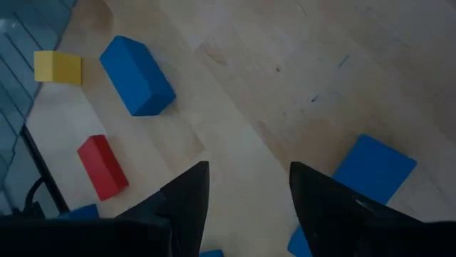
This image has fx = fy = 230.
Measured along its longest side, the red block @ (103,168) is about 0.061 m.
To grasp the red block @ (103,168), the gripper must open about 0.032 m.
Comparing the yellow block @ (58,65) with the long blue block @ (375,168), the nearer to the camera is the long blue block.
